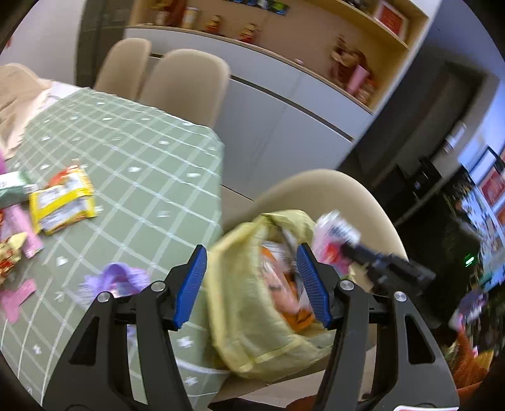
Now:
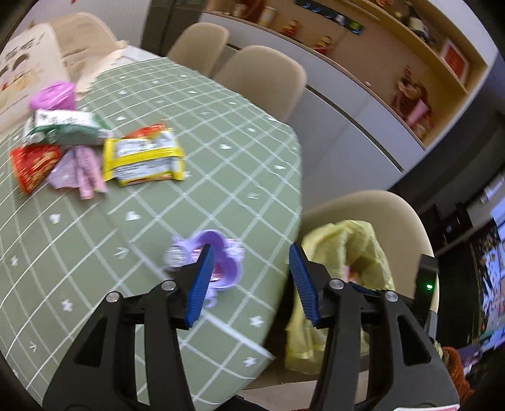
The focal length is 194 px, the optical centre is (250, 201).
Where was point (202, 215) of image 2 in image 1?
[115, 246]
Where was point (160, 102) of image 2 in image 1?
[77, 139]
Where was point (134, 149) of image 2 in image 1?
[51, 198]
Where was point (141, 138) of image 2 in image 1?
[56, 185]
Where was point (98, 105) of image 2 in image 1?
[27, 157]
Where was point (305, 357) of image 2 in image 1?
[245, 370]
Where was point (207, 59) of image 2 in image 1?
[133, 75]
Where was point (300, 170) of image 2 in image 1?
[218, 172]
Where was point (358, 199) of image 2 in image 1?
[290, 185]
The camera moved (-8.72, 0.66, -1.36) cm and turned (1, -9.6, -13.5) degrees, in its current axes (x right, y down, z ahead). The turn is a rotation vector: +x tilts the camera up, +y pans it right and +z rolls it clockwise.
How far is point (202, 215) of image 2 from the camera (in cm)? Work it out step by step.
Match in image 1: (115, 246)
Lens distortion: too large to triangulate
Depth by eye ≈ 24.3 cm
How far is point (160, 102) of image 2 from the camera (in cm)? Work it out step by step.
Match in image 1: (77, 139)
Lens distortion: too large to triangulate
Depth by eye ≈ 33.9 cm
